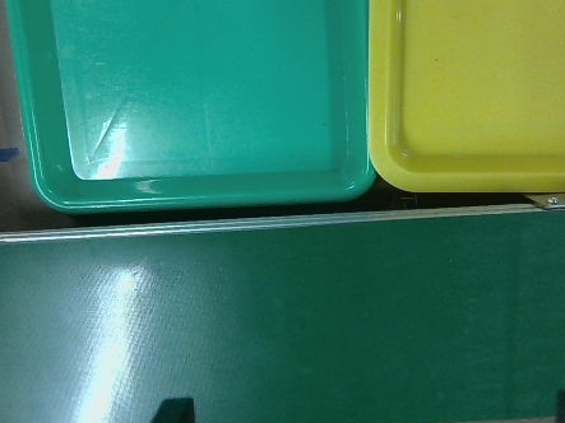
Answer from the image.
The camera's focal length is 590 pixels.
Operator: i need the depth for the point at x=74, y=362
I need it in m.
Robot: 0.425 m
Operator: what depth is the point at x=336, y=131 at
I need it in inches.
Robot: 17.3 in
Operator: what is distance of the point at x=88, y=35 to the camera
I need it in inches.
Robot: 17.3 in
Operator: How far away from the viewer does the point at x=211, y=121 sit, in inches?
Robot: 17.6 in
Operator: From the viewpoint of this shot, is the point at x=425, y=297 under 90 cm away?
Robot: yes
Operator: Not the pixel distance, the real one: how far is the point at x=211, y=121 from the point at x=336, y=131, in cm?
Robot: 9.3 cm
